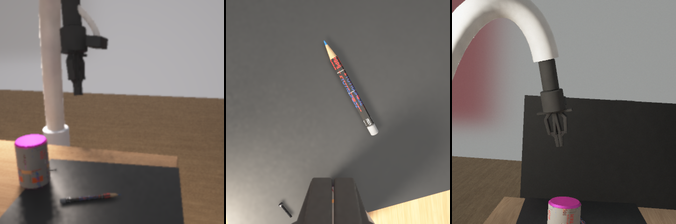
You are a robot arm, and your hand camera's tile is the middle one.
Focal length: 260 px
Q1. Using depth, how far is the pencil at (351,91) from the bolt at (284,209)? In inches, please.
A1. 6.5

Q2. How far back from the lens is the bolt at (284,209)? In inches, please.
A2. 12.2

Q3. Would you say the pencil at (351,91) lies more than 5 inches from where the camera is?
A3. Yes.

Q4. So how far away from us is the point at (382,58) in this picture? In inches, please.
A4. 12.9

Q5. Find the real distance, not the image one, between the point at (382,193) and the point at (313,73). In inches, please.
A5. 7.1

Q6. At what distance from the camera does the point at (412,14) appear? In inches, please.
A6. 13.1

